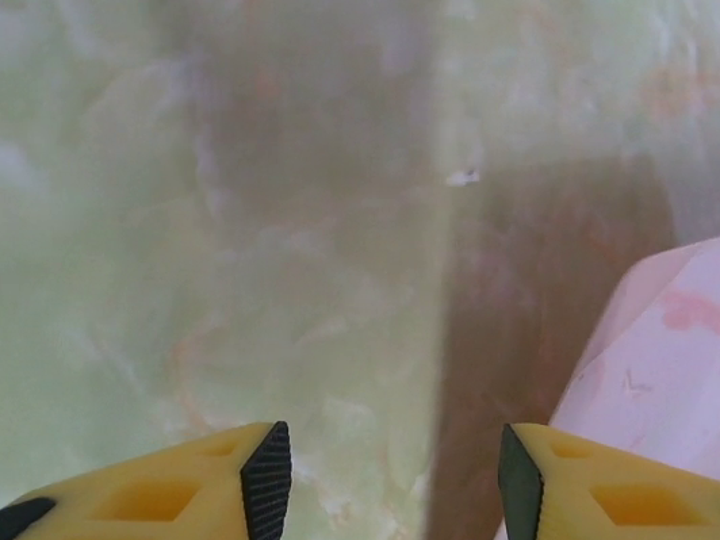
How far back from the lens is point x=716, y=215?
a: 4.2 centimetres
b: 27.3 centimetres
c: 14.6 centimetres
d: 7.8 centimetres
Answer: b
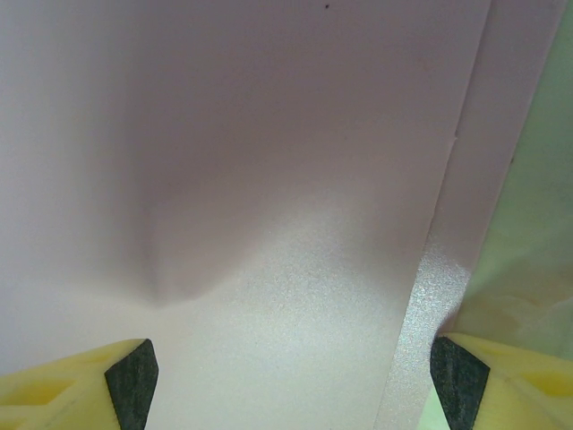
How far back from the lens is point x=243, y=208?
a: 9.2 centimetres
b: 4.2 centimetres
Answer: a
